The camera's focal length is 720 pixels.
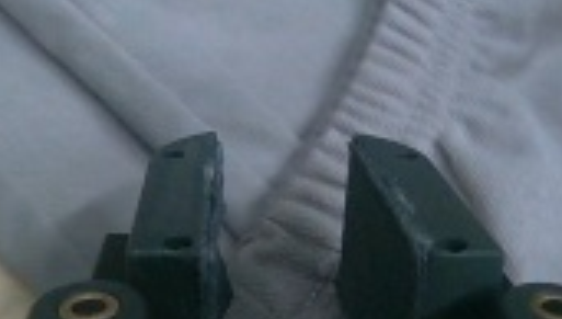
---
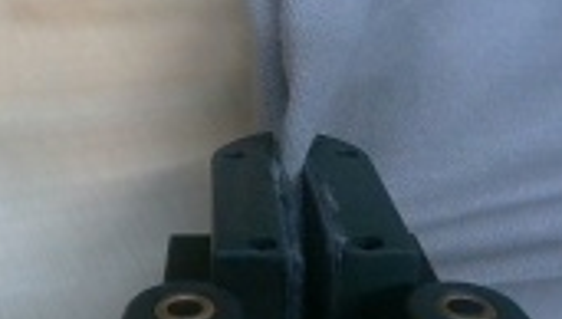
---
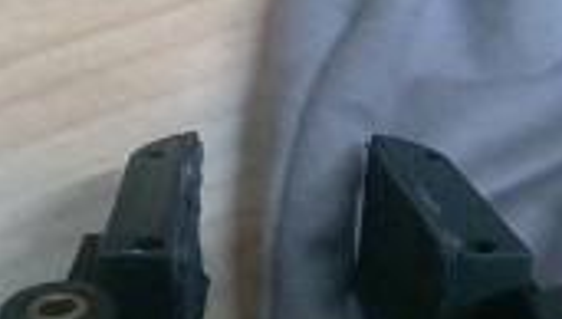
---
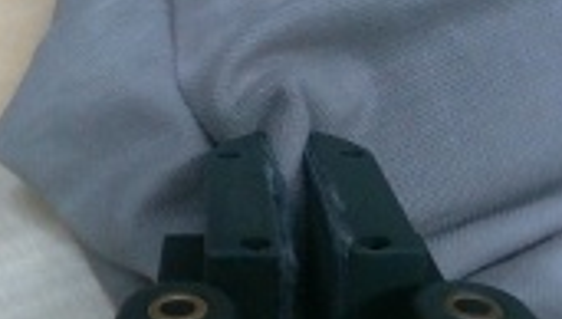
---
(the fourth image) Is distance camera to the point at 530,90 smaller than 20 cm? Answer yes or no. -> Yes
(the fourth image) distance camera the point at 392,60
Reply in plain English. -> The point at 392,60 sits 10.8 cm from the camera.
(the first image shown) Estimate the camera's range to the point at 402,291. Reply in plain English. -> Looking through the camera, the point at 402,291 is about 7.8 cm away.
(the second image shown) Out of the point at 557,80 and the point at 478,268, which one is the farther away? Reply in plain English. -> Seen from the camera, of the point at 557,80 and the point at 478,268 the further one is the point at 557,80.
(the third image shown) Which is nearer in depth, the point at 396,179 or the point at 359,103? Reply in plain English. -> Of the point at 359,103 and the point at 396,179, the one nearer the lens is the point at 396,179.
